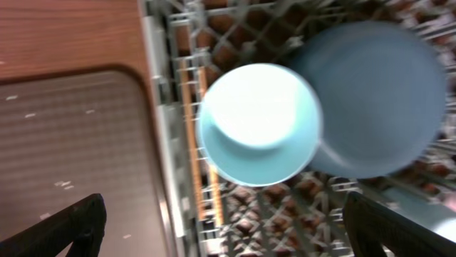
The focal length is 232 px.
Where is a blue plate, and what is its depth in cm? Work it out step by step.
Position in the image: (385, 101)
Edge pixels: (357, 22), (389, 173)
Span in pixels = √((389 - 357)² + (173 - 22)²) = 154 px
True span ≈ 17.7 cm
Depth = focal length × true span / span in pixels = 232 × 17.7 / 154 = 26.7 cm
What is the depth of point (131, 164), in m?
0.362
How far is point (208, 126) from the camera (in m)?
0.252
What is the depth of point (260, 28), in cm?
33.3
